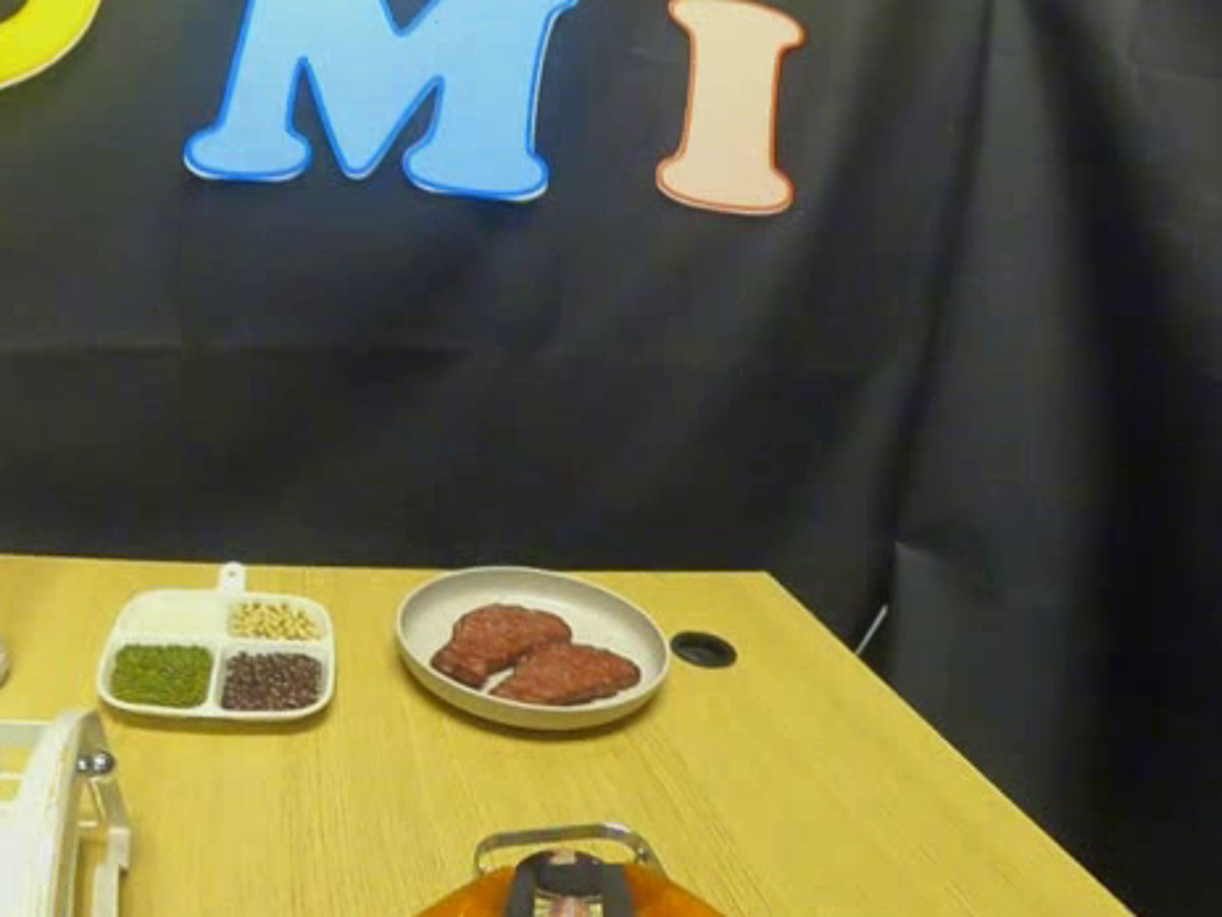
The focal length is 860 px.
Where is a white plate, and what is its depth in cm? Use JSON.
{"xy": [591, 607], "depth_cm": 35.4}
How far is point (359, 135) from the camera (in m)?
0.381
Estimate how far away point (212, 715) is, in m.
0.258
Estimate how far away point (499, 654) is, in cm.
31.2
